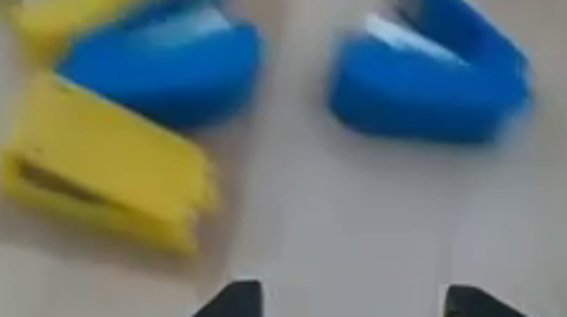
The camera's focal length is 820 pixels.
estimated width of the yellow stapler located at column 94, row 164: 2.2 cm.
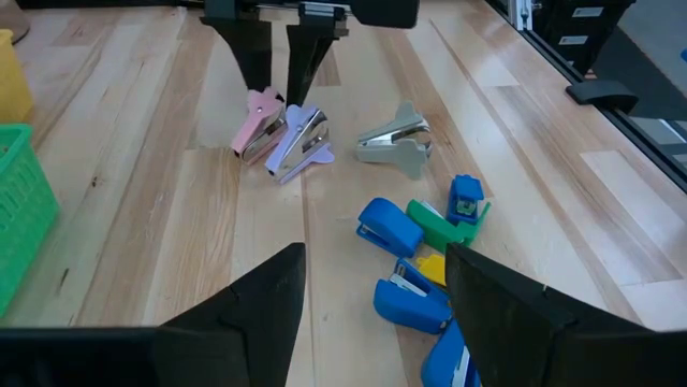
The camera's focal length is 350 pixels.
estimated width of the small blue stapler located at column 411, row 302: 3.6 cm.
